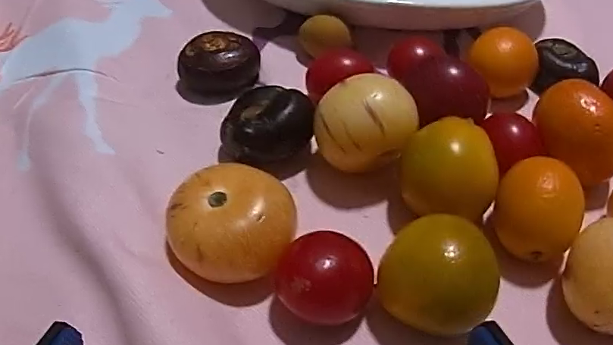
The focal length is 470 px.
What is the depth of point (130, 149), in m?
0.200
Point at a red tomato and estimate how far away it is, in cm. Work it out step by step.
Position in the image: (324, 274)
Opposite edges: (281, 256), (368, 300)
Size in pixels = sqrt((368 - 281)**2 + (300 - 256)**2) = 97 px
True size ~ 2.9 cm
Depth = focal length * true size / size in pixels = 470 * 2.9 / 97 = 14.1 cm
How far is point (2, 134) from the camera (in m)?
0.222
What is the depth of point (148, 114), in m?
0.222
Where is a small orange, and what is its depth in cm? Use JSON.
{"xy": [581, 123], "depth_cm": 15.5}
